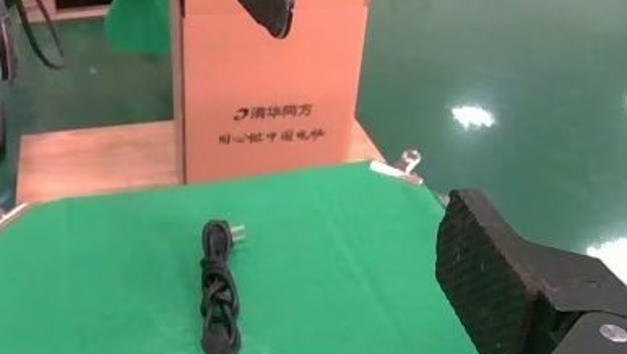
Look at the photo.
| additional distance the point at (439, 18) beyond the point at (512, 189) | 2.8 ft. |
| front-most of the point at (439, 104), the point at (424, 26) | The point at (439, 104). |
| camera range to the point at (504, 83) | 7.7 ft. |
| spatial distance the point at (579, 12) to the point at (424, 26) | 2.0 ft. |
